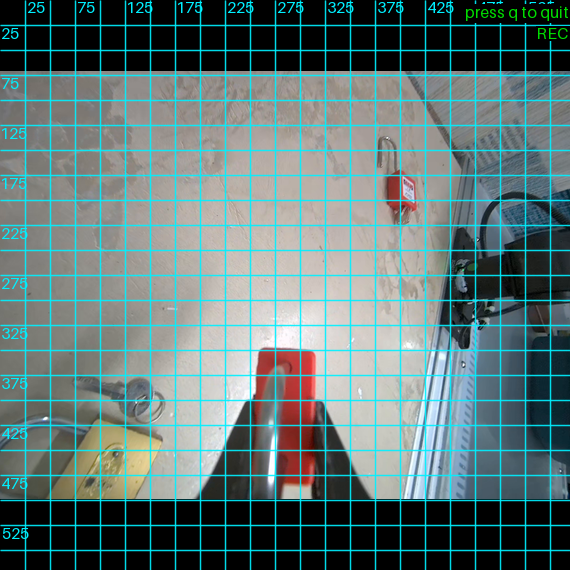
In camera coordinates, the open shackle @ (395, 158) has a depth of 14.4 inches.
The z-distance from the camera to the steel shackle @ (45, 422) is 5.0 inches.
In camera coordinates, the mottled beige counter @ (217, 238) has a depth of 7.8 inches.
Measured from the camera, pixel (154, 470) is 6.1 inches away.
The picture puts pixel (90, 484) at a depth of 5.0 inches.
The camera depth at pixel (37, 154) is 5.7 inches.
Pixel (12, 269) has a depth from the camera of 5.2 inches.
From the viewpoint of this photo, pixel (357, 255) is 11.3 inches away.
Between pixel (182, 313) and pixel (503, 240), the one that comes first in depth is pixel (182, 313).
